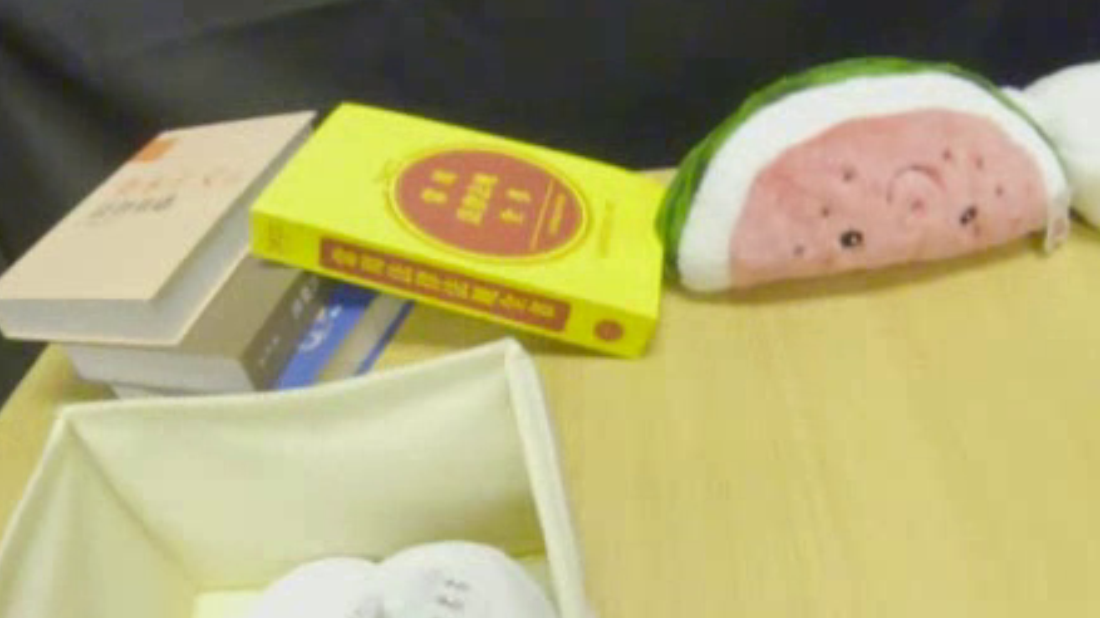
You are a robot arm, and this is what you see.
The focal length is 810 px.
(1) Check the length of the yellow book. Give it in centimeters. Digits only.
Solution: 25.2
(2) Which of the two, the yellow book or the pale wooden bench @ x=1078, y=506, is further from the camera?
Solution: yellow book
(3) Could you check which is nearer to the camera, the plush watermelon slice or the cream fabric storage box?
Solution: cream fabric storage box
